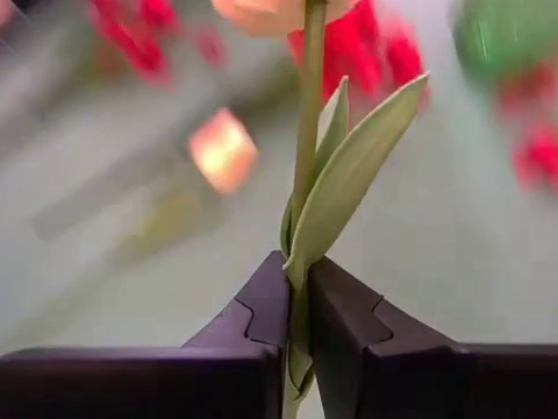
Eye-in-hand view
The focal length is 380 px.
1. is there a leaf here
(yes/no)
yes
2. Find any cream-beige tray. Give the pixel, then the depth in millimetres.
not in view
